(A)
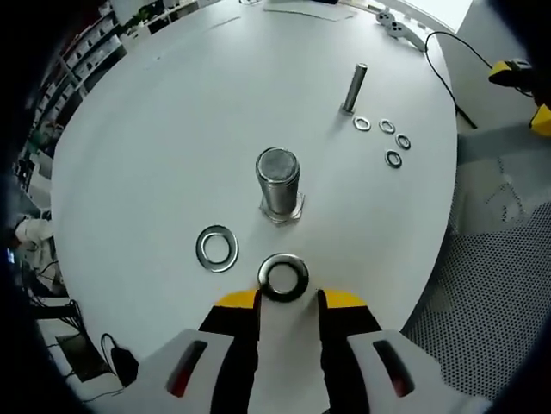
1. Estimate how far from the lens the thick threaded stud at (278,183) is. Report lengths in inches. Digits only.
3
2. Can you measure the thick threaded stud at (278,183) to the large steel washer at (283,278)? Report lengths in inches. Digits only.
3
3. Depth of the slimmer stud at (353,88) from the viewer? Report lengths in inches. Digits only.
5
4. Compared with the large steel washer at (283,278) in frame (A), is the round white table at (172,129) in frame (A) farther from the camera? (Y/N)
Y.
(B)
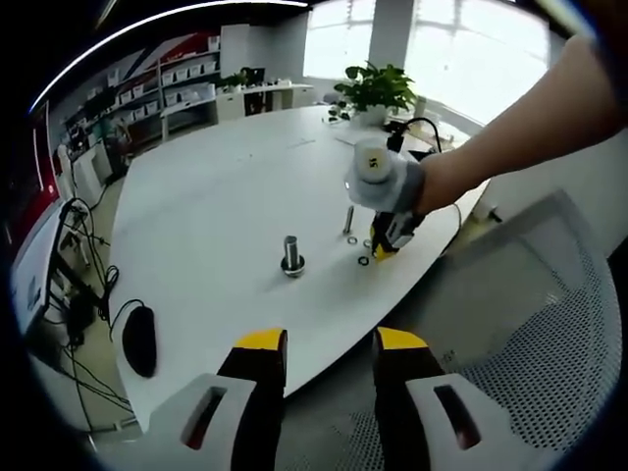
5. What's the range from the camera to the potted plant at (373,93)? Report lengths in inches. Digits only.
32
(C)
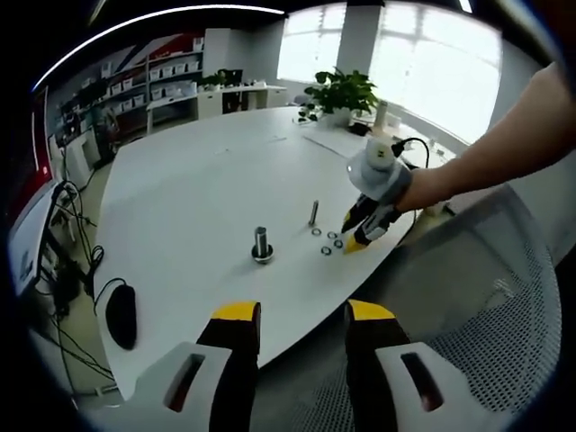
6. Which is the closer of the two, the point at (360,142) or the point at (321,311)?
point at (321,311)
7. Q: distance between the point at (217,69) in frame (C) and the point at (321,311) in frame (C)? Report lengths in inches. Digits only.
225
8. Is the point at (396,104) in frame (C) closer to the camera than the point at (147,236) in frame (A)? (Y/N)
N.
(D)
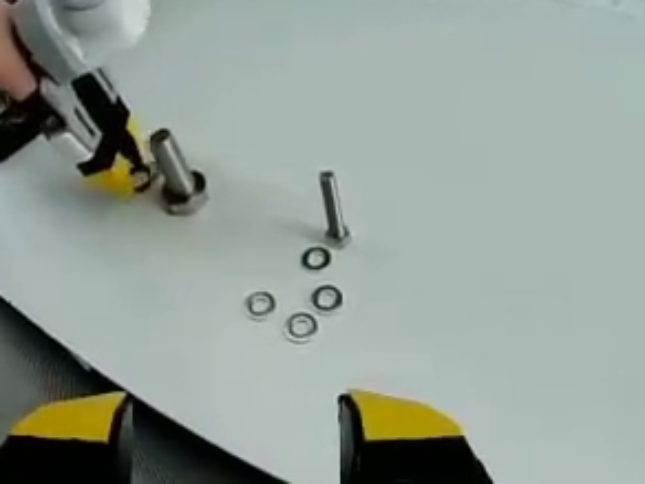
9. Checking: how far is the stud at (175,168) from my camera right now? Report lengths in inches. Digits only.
12
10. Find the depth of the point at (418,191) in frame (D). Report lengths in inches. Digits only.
13
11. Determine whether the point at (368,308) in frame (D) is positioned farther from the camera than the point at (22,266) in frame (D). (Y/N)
N.
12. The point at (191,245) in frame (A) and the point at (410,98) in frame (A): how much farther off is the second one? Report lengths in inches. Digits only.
2
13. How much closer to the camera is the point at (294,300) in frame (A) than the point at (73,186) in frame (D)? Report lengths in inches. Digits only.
10
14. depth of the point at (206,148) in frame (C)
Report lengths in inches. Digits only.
24
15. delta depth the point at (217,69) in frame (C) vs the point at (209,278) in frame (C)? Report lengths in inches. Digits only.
128
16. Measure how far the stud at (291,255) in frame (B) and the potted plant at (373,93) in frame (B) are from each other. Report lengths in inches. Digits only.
36
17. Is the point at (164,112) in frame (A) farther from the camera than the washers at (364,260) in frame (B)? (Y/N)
N.
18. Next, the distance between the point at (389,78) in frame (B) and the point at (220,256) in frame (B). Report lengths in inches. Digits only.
41
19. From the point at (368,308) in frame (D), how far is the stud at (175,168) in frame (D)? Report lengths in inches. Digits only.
6
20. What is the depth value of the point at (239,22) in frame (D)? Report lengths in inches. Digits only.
21
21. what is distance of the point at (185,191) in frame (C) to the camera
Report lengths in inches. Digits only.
17
